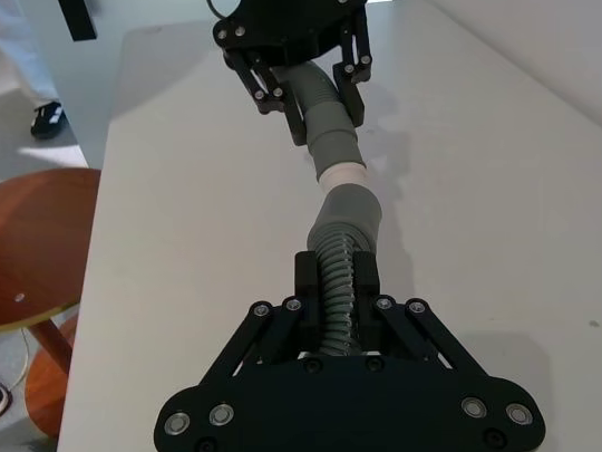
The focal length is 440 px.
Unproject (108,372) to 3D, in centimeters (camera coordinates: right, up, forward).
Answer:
(-12.2, -9.3, 28.4)

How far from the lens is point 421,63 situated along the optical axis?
0.578 m

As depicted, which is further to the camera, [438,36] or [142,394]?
[438,36]

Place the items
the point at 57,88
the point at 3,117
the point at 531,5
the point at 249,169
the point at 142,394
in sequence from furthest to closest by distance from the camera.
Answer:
the point at 3,117
the point at 57,88
the point at 531,5
the point at 249,169
the point at 142,394

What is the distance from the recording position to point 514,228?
0.359 meters

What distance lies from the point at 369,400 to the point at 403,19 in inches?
27.72

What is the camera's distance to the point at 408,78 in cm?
55.1

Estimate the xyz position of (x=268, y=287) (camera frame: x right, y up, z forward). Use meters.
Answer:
(-0.024, -0.045, 0.326)

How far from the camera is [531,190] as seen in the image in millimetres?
392

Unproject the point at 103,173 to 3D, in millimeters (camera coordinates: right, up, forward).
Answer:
(-191, 51, 429)

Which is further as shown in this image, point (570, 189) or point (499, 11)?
point (499, 11)

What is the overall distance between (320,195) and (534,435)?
12.19 inches

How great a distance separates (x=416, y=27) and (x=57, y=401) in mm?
1163

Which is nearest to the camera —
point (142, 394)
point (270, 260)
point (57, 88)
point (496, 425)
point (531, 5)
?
point (496, 425)

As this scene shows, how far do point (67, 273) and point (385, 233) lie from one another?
2.058 ft

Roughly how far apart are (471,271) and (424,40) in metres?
0.430

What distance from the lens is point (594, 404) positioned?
0.248 metres

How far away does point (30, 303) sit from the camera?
2.407 feet

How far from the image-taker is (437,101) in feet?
1.669

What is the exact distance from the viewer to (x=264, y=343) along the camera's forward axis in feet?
0.472

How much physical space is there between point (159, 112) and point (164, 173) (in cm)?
11.8

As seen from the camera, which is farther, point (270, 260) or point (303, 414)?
point (270, 260)

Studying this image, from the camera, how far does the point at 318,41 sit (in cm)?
25.6
